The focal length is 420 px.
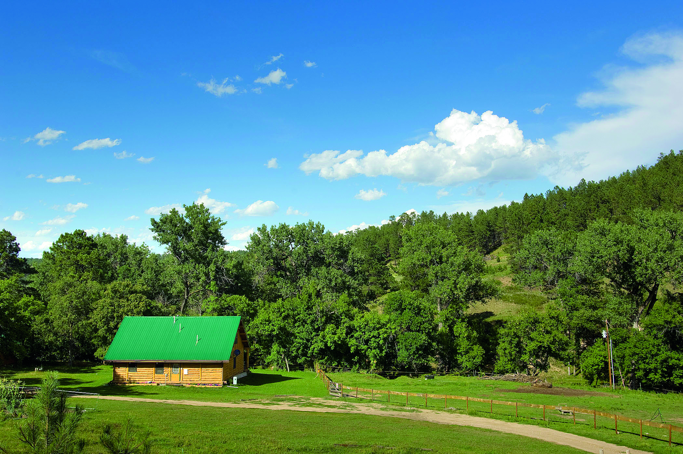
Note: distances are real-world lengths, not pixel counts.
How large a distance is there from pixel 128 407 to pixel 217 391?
11.3 meters

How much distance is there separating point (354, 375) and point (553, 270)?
37.9 meters

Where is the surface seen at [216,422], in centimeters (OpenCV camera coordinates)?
(-625, 979, 2089)

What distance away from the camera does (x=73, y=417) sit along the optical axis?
680 cm

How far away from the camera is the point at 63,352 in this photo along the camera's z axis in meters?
52.0

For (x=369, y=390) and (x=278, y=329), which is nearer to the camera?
(x=369, y=390)

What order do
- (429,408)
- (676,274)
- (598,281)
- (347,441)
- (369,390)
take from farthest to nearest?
1. (598,281)
2. (676,274)
3. (369,390)
4. (429,408)
5. (347,441)

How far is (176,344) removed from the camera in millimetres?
38938

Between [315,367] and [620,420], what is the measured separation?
115 ft

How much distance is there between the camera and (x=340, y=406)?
28.5 metres

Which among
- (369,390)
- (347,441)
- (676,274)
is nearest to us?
(347,441)

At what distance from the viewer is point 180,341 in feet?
129

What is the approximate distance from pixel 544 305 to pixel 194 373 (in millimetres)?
56298

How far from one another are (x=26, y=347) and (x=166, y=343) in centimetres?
2128

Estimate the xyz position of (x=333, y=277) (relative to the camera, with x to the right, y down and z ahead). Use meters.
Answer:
(-1.19, 7.52, 62.34)

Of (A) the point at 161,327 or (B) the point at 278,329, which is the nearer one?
(A) the point at 161,327

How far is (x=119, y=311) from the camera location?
49031 mm

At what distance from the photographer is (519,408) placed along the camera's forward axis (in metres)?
30.4

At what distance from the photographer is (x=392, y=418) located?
24625 millimetres

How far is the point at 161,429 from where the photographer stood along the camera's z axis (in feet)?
61.8

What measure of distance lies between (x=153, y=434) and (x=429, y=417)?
52.5 feet

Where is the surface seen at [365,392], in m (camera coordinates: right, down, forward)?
(2.01, 14.13, 35.59)

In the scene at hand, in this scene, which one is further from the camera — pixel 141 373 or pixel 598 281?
pixel 598 281
